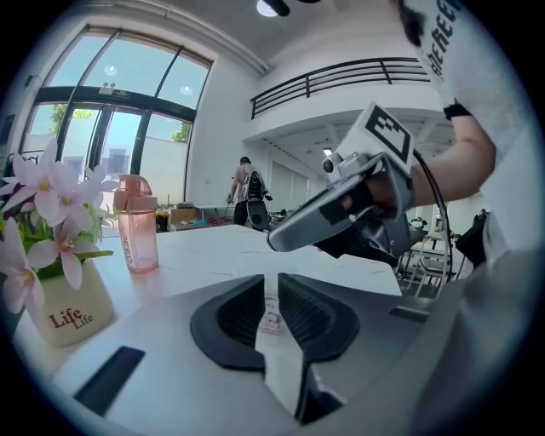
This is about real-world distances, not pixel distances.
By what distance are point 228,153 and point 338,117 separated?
2.15m

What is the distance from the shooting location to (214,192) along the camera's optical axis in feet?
7.85

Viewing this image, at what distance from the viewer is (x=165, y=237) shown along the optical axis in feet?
1.25

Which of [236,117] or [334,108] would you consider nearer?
[334,108]

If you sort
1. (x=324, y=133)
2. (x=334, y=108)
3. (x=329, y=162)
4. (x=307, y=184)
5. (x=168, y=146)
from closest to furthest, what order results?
(x=329, y=162), (x=334, y=108), (x=168, y=146), (x=324, y=133), (x=307, y=184)

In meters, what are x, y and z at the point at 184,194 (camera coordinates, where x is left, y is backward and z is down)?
(1.653, -2.175, -0.377)

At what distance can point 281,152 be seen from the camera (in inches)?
148.94

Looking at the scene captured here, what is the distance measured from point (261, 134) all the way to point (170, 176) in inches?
77.36

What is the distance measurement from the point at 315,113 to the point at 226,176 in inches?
79.17

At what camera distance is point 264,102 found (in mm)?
2432

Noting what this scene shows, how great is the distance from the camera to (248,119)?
2653 mm

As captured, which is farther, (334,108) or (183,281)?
(334,108)

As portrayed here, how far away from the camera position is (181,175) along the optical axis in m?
2.10

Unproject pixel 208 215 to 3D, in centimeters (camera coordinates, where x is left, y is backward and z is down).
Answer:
(107.9, -208.5, 2.8)

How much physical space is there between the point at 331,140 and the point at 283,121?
1.40 meters

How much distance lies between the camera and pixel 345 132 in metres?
2.24

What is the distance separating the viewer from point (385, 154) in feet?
0.29
